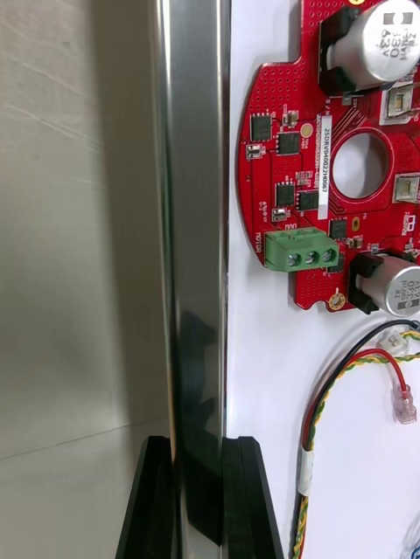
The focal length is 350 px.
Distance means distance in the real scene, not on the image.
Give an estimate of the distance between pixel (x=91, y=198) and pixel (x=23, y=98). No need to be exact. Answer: 3 cm.
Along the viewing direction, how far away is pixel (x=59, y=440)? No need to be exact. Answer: 11 cm.
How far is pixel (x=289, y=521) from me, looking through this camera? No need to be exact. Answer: 16 cm.
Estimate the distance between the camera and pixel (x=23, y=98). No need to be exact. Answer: 8 cm.
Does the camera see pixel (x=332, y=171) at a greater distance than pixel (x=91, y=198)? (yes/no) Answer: Yes.
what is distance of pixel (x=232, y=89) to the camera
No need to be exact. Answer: 9 cm.
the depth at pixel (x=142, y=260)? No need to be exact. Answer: 10 cm.
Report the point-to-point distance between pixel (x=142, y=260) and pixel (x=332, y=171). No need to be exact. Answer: 7 cm.
